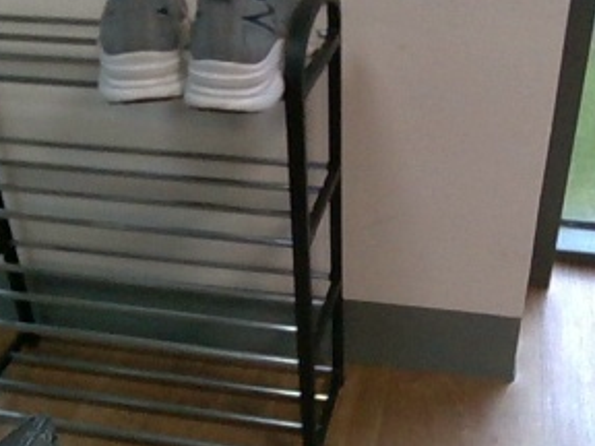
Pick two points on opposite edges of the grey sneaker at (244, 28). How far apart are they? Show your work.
Physical size ≈ 8.4 cm
Edges: (195, 20), (285, 36)
Size in pixels = √((285 - 195)² + (36 - 20)²) = 91 px
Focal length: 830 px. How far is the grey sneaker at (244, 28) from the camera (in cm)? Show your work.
Depth = focal length · physical size / size in pixels = 830 · 8.4 / 91 = 76.6 cm
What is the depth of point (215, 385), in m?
1.144
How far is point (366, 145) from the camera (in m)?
1.072
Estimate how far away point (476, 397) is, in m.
1.146
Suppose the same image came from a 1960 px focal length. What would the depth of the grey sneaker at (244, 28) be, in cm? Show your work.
Depth = focal length · physical size / size in pixels = 1960 · 8.4 / 91 = 180.9 cm
